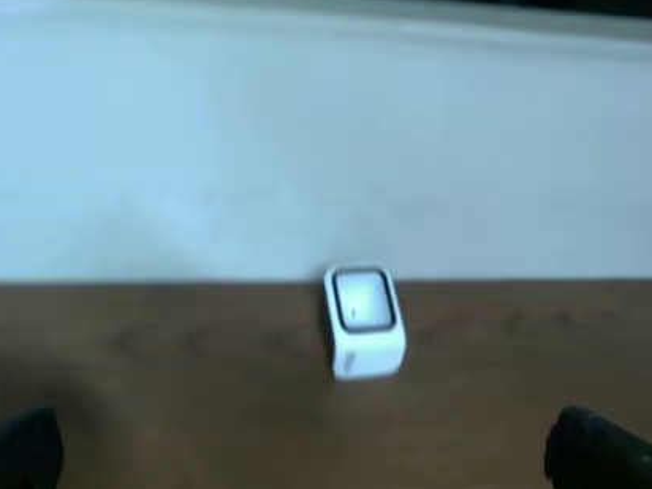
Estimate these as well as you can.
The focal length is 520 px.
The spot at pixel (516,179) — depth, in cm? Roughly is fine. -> 66
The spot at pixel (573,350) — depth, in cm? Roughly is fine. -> 72
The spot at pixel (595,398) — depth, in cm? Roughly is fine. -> 67
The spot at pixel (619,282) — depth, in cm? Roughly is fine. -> 83
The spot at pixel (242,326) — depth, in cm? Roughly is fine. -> 66
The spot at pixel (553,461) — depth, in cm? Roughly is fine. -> 10
